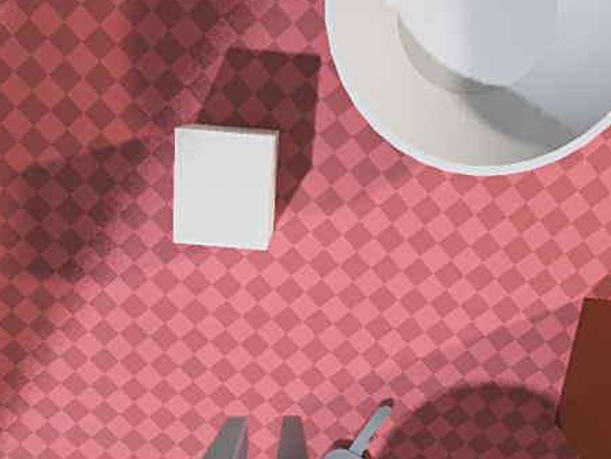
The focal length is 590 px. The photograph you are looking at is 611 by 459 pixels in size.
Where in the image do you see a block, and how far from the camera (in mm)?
[224,186], 198 mm

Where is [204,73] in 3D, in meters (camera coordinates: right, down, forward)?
(-0.037, -0.057, 0.219)

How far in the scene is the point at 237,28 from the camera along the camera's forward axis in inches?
8.46

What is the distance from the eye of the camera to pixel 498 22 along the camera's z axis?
20.8cm

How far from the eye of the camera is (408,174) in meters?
0.225

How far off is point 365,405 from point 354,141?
111mm

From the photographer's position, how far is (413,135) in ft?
0.647

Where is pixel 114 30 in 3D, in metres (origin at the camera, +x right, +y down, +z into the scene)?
(-0.068, -0.071, 0.216)

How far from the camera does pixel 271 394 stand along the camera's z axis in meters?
0.247

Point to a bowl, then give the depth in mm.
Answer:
(496,40), 209 mm

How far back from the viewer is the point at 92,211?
23.1 cm

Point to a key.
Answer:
[350, 456]

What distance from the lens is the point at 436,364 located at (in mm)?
242

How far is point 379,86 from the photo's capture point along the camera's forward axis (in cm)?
20.1
